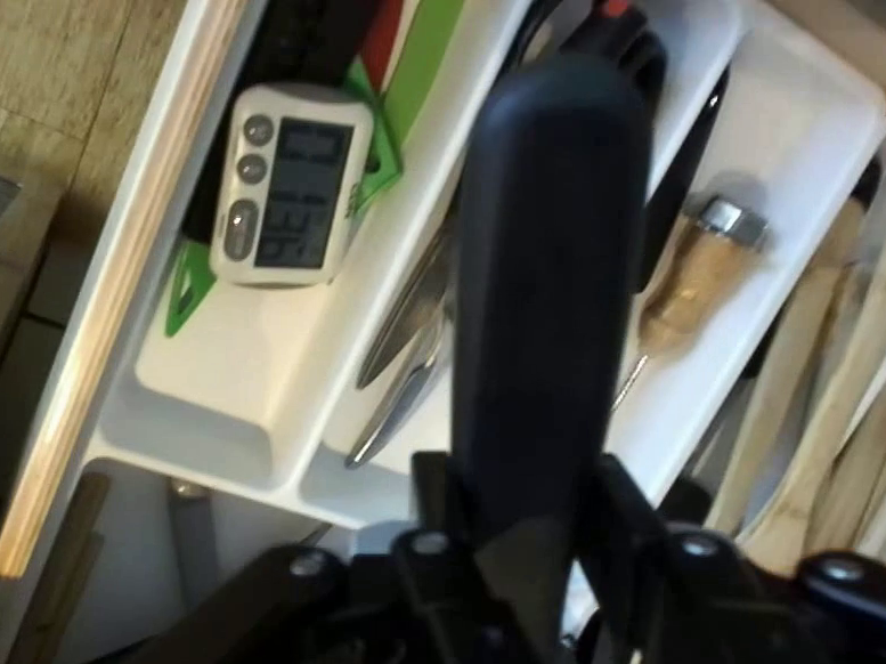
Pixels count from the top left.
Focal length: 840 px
Q: The white timer length? I need it in cm. Just the number.
A: 8.4
Q: The white timer — depth? I need it in cm. Just the number.
A: 33.5
